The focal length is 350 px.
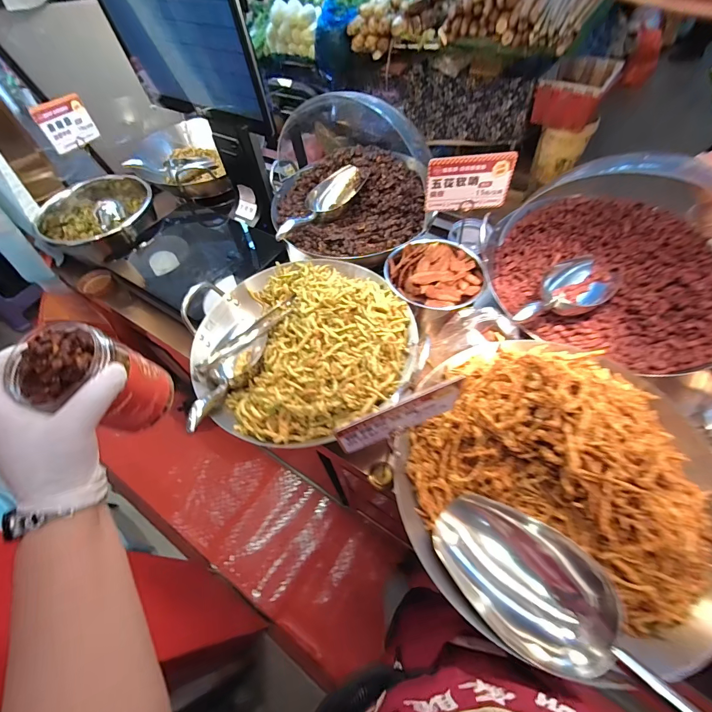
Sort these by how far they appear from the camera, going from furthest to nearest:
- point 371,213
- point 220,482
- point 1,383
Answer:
point 220,482, point 371,213, point 1,383

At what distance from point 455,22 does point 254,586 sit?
7.351 ft

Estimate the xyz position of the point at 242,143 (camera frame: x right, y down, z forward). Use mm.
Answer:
(-234, -437, 720)

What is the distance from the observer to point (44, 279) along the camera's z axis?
0.926 meters

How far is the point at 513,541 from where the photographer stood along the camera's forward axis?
42.1cm

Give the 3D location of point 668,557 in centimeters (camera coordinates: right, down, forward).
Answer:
(31.4, 20.3, 35.1)

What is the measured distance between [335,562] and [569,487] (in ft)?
3.307

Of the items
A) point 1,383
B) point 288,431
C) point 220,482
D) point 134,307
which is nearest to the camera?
point 1,383

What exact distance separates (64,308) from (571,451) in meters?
1.302

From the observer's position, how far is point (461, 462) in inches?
18.34

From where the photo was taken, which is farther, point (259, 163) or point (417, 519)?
point (259, 163)

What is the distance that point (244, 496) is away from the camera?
1.411 meters

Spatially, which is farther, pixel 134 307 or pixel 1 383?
pixel 134 307

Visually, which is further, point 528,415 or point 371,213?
point 371,213

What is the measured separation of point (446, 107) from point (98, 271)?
168.3 centimetres

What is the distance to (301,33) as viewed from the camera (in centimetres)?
170.1

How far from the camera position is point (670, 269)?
0.560 m

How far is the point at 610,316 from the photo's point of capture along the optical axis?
58.4 centimetres

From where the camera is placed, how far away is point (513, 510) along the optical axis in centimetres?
41.8

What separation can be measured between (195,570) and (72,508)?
1156mm

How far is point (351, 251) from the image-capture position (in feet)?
2.363

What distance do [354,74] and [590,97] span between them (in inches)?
42.31

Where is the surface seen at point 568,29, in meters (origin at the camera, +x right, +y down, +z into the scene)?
(0.719, -1.106, 1.184)
